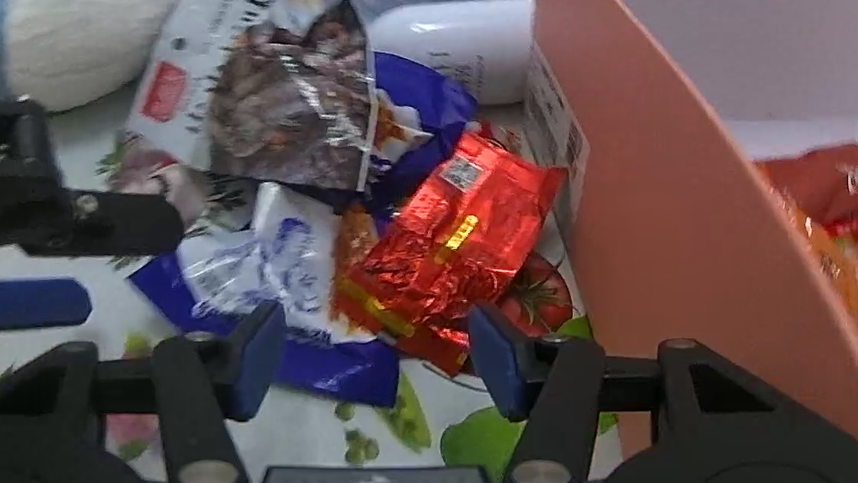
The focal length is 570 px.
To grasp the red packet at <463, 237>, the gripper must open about 5.3 cm.
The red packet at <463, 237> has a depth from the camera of 22.4 cm.
